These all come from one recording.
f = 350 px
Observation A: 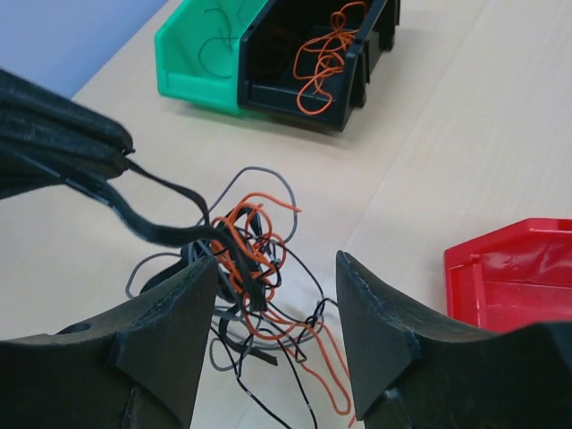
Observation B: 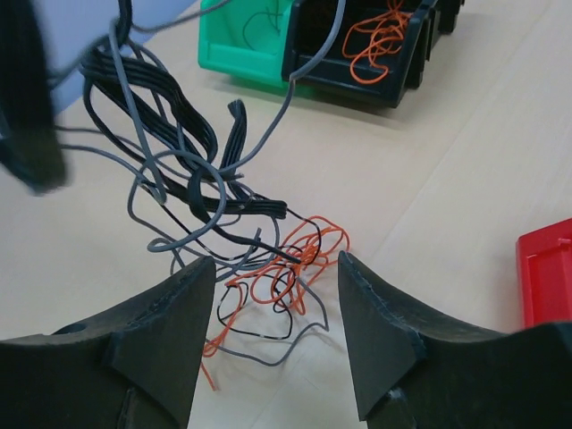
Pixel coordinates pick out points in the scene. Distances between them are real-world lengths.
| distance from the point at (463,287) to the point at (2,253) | 444 mm |
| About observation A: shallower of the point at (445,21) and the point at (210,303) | the point at (210,303) |
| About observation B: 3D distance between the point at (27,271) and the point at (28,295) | 30 mm |
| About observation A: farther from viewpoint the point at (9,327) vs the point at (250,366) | the point at (9,327) |
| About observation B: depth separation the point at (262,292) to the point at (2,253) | 108 mm |
